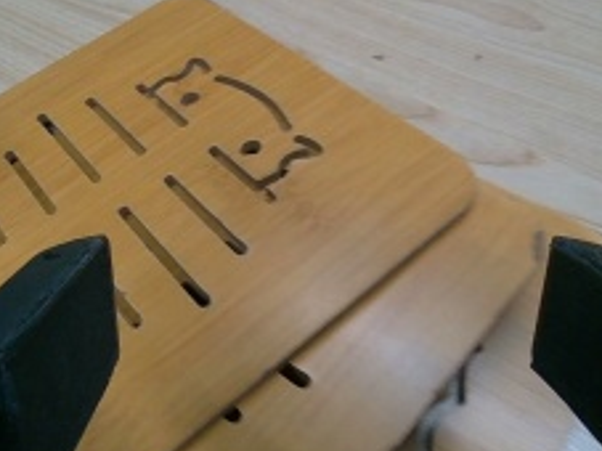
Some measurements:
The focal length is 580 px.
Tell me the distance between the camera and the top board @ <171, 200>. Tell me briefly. About 15.9cm.
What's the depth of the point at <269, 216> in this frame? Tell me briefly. Around 15.5cm.
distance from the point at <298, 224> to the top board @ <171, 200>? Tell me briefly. Just about 3.6cm.
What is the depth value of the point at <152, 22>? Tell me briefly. About 20.2cm from the camera.
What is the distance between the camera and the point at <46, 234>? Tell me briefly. Around 15.2cm.
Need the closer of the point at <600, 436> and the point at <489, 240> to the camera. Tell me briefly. Going with the point at <600, 436>.
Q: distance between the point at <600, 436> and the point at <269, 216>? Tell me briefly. The distance is about 9.6cm.
